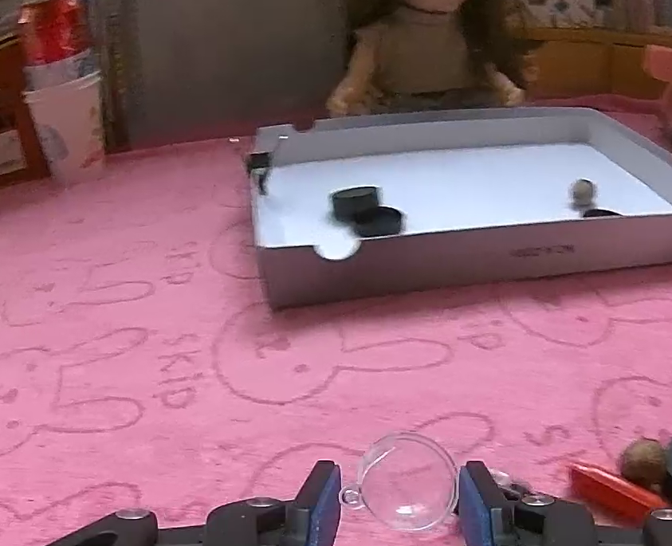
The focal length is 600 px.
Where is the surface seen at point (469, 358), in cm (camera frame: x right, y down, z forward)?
(6.0, 3.8, 26.3)

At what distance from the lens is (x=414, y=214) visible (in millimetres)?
396

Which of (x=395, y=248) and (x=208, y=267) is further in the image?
(x=208, y=267)

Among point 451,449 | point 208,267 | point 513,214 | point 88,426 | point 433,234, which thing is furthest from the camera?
point 513,214

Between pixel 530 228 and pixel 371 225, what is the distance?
0.11m

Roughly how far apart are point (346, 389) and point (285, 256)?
7.5cm

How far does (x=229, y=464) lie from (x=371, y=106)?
16.62 inches

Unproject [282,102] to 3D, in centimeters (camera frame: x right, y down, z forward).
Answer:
(-5.8, -17.9, 60.6)

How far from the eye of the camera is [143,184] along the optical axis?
0.50 m

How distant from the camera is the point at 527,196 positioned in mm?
413

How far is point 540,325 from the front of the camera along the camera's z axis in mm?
281

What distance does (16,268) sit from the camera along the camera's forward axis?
387mm

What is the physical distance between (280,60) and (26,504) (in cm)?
50.2

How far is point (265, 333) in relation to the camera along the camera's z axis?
0.29 m

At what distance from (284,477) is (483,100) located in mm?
441

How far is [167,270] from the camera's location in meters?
0.36

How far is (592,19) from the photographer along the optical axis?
2.020 feet

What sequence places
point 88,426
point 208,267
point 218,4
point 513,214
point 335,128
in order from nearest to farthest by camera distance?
point 88,426
point 208,267
point 513,214
point 335,128
point 218,4

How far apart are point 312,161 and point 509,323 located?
0.27 m

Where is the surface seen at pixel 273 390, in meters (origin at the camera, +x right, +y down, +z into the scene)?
(-0.028, 0.051, 0.256)

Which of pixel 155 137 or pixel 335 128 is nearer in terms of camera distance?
pixel 335 128

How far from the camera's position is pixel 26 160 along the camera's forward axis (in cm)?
56.5

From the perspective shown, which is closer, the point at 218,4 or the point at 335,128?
the point at 335,128
